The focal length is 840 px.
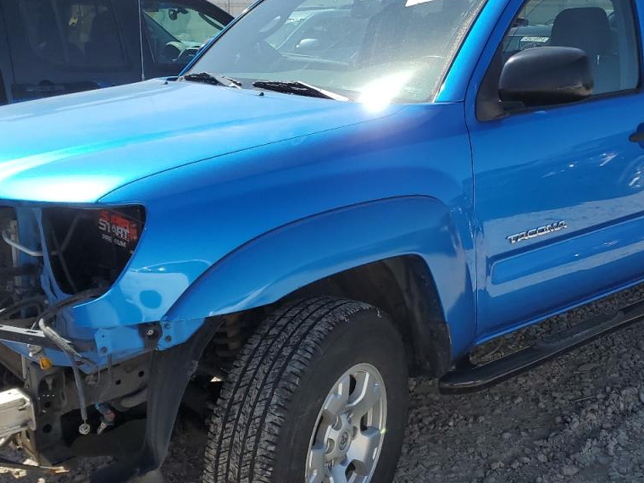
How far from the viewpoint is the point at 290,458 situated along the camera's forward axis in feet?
8.16

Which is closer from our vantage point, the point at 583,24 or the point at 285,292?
the point at 285,292

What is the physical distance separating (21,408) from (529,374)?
268cm

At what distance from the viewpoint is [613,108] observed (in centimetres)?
341

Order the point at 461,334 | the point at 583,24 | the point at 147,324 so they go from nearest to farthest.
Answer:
the point at 147,324
the point at 461,334
the point at 583,24

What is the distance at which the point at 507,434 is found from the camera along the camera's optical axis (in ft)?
12.2

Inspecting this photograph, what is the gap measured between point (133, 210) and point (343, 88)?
3.62 ft

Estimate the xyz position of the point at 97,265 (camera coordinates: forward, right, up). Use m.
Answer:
(2.63, -0.69, -0.07)

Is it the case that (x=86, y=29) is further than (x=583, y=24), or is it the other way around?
(x=86, y=29)

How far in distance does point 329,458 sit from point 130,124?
1.27 metres

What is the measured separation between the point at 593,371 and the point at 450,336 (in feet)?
5.43

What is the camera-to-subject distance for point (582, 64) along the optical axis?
9.58ft

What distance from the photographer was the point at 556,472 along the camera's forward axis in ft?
11.0

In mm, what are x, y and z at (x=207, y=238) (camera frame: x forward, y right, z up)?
(2314, -310, 8)

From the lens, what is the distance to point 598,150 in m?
3.32

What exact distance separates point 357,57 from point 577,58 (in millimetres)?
881

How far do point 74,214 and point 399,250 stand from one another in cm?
100

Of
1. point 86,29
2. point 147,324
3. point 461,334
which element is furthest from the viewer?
point 86,29

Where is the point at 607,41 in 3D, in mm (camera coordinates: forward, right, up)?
(3675, 1280, 897)

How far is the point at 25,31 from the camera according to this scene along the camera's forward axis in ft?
20.6

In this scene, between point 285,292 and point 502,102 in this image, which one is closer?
point 285,292

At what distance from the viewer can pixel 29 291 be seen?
256 cm

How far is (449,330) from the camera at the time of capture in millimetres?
2960
